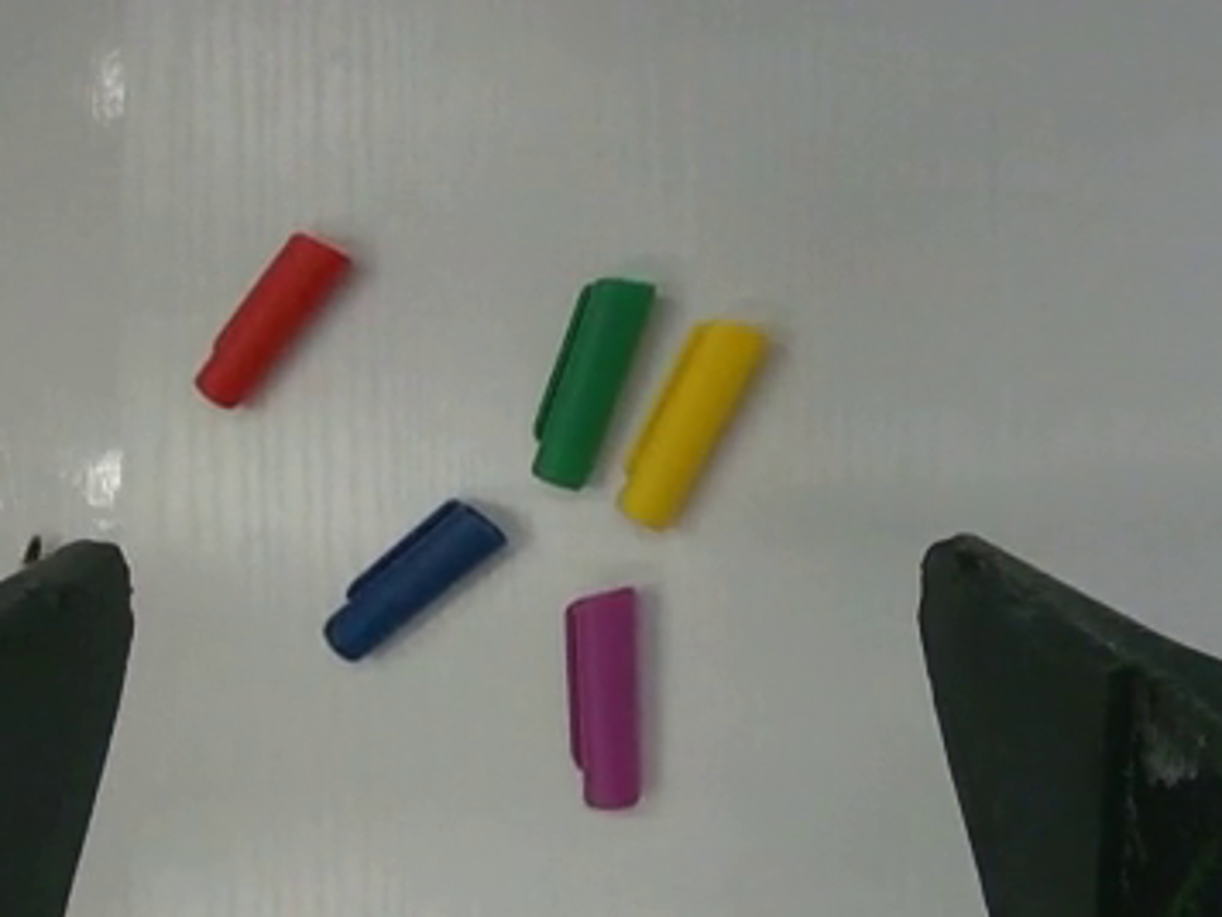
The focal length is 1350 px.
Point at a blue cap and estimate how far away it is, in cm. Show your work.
Position in the image: (458, 537)
Edges: (331, 647), (484, 515)
Span in the image = √((484 − 331)² + (647 − 515)²) = 202 px
Actual span ≈ 4.2 cm
Depth = focal length × actual span / span in the image = 1350 × 4.2 / 202 = 28.1 cm
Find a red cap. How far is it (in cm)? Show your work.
Position in the image: (307, 269)
Edges: (210, 399), (325, 245)
Span in the image = √((325 − 210)² + (399 − 245)²) = 192 px
Actual span ≈ 4.0 cm
Depth = focal length × actual span / span in the image = 1350 × 4.0 / 192 = 28.1 cm
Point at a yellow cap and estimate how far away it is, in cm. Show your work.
Position in the image: (708, 376)
Edges: (639, 519), (737, 323)
Span in the image = √((737 − 639)² + (519 − 323)²) = 219 px
Actual span ≈ 4.1 cm
Depth = focal length × actual span / span in the image = 1350 × 4.1 / 219 = 25.3 cm
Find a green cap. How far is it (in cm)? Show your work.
Position in the image: (612, 314)
Edges: (551, 483), (624, 280)
Span in the image = √((624 − 551)² + (483 − 280)²) = 216 px
Actual span ≈ 4.1 cm
Depth = focal length × actual span / span in the image = 1350 × 4.1 / 216 = 25.6 cm
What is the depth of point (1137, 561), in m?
0.234
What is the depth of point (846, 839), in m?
0.248
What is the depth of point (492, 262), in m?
0.271
